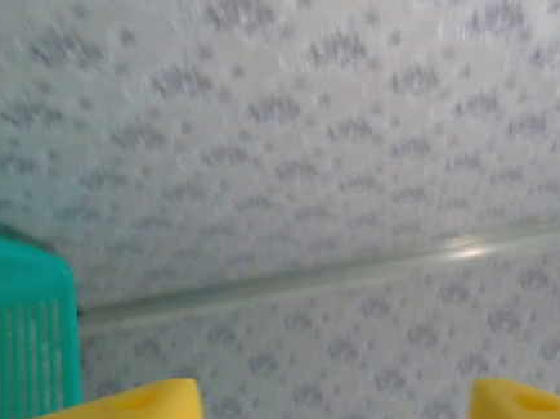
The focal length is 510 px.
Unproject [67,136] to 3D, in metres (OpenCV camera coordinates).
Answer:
(-0.190, -0.065, 0.472)

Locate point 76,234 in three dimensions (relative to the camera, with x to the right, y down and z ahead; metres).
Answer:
(-0.250, 0.031, 0.649)

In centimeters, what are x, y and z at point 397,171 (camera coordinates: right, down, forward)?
(14.1, -4.6, 59.8)

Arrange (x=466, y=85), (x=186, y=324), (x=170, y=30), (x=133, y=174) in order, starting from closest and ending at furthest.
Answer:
(x=170, y=30), (x=466, y=85), (x=133, y=174), (x=186, y=324)

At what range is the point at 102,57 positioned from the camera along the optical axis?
15.36 inches

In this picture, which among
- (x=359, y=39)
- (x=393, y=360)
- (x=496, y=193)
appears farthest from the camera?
(x=393, y=360)

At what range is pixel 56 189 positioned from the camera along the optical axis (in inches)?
21.62

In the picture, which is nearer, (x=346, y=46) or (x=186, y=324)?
(x=346, y=46)

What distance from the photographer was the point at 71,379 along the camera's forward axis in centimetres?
63.5

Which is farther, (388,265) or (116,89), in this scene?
(388,265)

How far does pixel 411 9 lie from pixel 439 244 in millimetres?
514

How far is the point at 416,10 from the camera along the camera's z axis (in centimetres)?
37.6

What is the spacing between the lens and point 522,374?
731 mm

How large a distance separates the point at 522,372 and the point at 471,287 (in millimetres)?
149

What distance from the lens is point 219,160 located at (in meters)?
0.533

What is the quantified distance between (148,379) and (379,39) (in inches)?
26.74

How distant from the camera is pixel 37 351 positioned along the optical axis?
645 mm

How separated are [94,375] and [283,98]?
0.643 metres

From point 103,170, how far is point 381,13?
1.034ft

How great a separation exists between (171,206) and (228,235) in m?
0.116

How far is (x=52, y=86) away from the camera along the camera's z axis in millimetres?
414

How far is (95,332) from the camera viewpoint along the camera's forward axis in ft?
2.956

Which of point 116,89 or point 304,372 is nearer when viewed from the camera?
point 116,89
